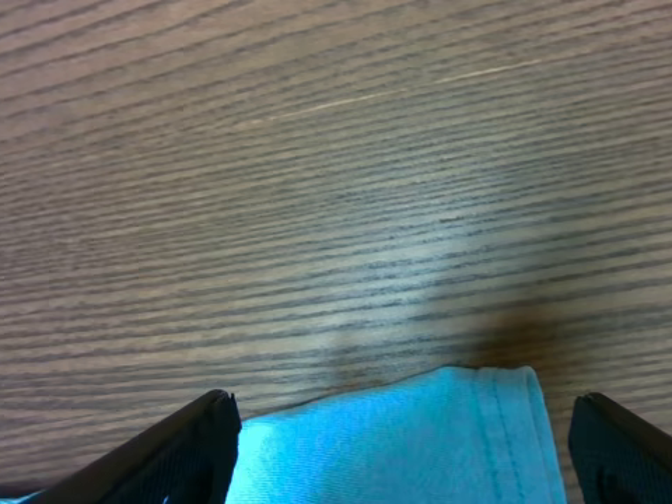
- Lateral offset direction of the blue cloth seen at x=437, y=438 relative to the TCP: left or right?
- right
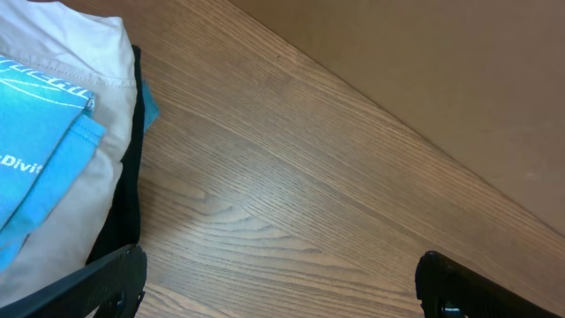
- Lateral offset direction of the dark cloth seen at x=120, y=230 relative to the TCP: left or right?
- left
